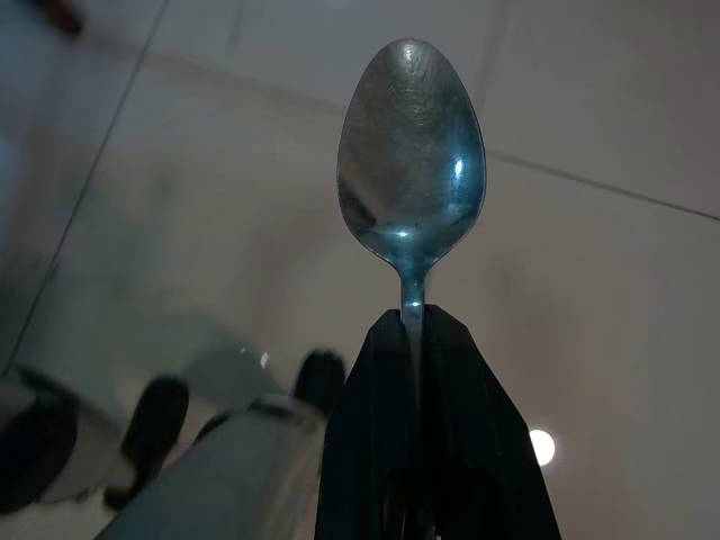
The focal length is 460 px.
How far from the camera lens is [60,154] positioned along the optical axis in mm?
851

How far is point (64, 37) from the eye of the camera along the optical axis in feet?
2.88

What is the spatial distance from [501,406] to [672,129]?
38.17 inches

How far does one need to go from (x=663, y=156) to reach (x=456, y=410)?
3.092ft

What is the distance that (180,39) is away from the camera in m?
0.86

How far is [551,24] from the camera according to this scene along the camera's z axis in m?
0.84

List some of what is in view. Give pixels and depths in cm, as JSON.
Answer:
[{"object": "metal spoon", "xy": [413, 169], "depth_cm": 11.9}]

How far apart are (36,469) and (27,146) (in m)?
0.76

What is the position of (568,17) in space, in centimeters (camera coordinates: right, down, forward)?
(38.8, -46.0, 84.5)

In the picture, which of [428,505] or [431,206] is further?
[431,206]

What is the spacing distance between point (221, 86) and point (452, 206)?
2.759ft

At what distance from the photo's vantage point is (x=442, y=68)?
124 millimetres

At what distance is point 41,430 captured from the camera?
0.33 m

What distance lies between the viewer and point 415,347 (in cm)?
9.3

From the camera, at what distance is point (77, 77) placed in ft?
2.84

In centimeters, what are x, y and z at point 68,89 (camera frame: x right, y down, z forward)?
(-55.7, -33.4, 86.4)

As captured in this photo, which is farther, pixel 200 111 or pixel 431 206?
pixel 200 111

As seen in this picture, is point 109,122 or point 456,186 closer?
point 456,186
